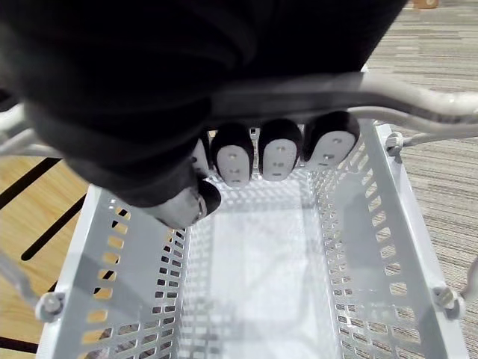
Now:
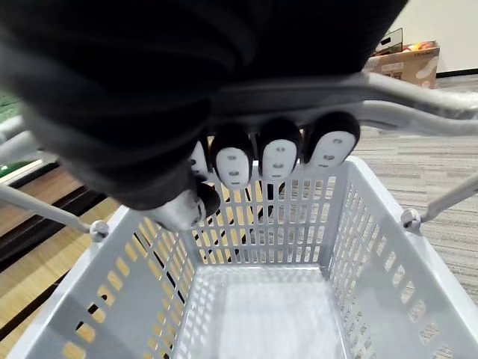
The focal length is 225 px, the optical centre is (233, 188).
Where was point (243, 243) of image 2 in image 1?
hidden
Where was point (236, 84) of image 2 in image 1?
on the gripper
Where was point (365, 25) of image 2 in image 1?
on the gripper
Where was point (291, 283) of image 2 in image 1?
hidden
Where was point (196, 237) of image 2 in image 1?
hidden
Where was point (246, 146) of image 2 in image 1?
on the gripper
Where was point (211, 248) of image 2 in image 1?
hidden
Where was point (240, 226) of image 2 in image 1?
hidden
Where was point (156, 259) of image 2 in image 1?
hidden
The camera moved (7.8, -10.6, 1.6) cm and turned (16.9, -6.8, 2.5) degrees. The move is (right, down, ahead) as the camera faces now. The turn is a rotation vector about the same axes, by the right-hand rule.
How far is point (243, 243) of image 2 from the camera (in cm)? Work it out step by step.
Match in image 1: hidden, so can't triangulate
Estimated depth ~ 36.7 cm
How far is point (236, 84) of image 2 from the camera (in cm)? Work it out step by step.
Match in image 1: it moves with the camera, so can't triangulate
Estimated depth ~ 6.7 cm
